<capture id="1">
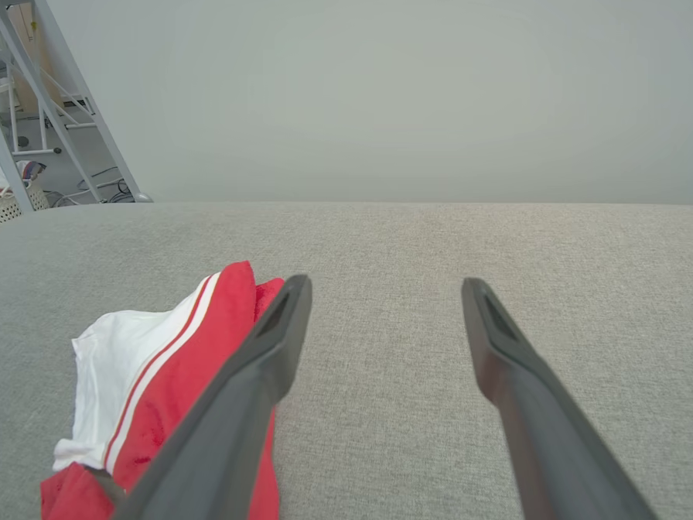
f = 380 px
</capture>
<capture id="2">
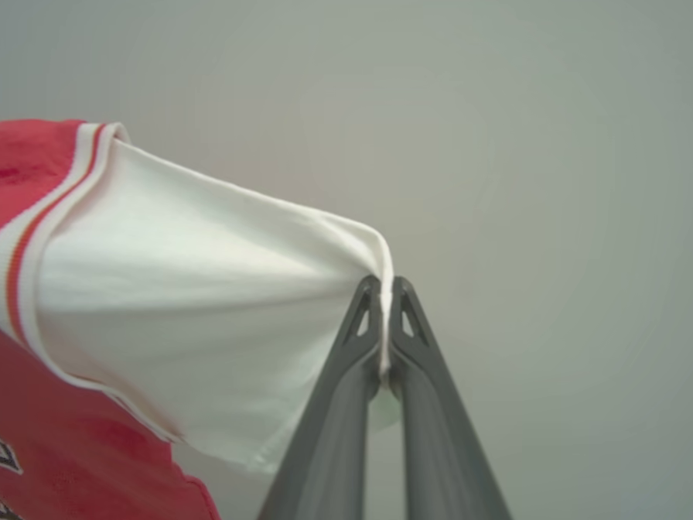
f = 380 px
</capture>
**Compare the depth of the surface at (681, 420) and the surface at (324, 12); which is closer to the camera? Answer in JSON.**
{"value": "surface at (324, 12)"}

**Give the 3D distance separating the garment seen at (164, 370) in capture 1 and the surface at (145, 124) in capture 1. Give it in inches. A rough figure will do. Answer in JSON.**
{"value_in": 27}

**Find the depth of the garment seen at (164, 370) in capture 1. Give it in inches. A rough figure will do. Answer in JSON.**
{"value_in": 9}

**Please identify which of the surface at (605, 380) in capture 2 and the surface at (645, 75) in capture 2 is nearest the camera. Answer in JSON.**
{"value": "surface at (645, 75) in capture 2"}

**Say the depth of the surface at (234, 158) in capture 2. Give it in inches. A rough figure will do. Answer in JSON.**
{"value_in": 12}

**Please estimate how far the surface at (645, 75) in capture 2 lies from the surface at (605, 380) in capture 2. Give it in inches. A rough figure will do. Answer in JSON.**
{"value_in": 10}

